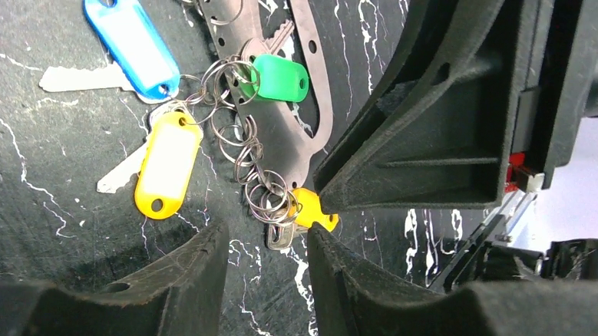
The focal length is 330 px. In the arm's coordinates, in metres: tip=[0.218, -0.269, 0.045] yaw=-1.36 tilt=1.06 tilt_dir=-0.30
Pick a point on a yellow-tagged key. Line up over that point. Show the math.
Yellow-tagged key: pixel (161, 165)
Where the gripper would land: (227, 220)
Gap right in the picture ≈ -0.037 m
Gap up in the picture ≈ 0.026 m
Picture right, in the arm's axes = (cos(yaw), sin(yaw)) = (cos(-1.36), sin(-1.36)) = (0.209, -0.978)
Picture up, in the arm's axes = (-sin(yaw), cos(yaw)) = (0.978, 0.209)
Move = gap right × picture right + gap up × picture up = -0.037 × (0.209, -0.978) + 0.026 × (0.978, 0.209) = (0.018, 0.042) m
Target = tip + move = (0.218, -0.269) + (0.018, 0.042) = (0.236, -0.227) m
Length of the move = √(0.018² + 0.042²) = 0.046 m
Lined up before the move (within 0.02 m)? 0.046 ≥ 0.02, so no
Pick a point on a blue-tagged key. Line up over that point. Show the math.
Blue-tagged key: pixel (133, 46)
Where the gripper would land: (227, 220)
Gap right in the picture ≈ -0.051 m
Gap up in the picture ≈ 0.074 m
Picture right, in the arm's axes = (cos(yaw), sin(yaw)) = (cos(-1.36), sin(-1.36)) = (0.209, -0.978)
Picture up, in the arm's axes = (-sin(yaw), cos(yaw)) = (0.978, 0.209)
Move = gap right × picture right + gap up × picture up = -0.051 × (0.209, -0.978) + 0.074 × (0.978, 0.209) = (0.062, 0.065) m
Target = tip + move = (0.218, -0.269) + (0.062, 0.065) = (0.280, -0.204) m
Length of the move = √(0.062² + 0.065²) = 0.090 m
Lined up before the move (within 0.02 m)? 0.090 ≥ 0.02, so no
